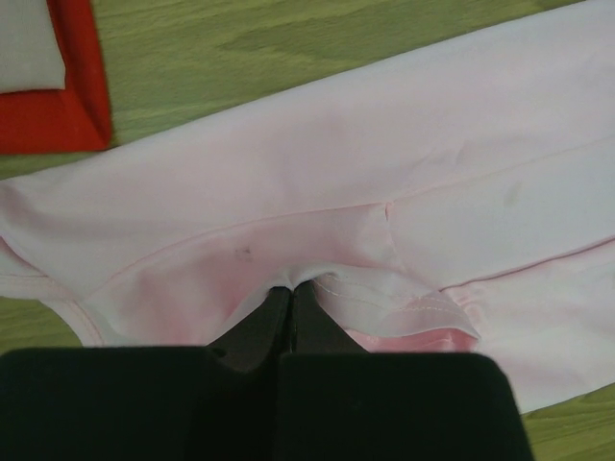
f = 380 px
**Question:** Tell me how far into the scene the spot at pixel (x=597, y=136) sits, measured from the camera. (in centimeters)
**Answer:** 24.1 cm

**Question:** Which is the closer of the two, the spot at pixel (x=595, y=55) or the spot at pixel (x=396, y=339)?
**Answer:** the spot at pixel (x=396, y=339)

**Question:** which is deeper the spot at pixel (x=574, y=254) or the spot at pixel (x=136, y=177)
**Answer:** the spot at pixel (x=574, y=254)

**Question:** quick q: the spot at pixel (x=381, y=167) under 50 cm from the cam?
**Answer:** yes

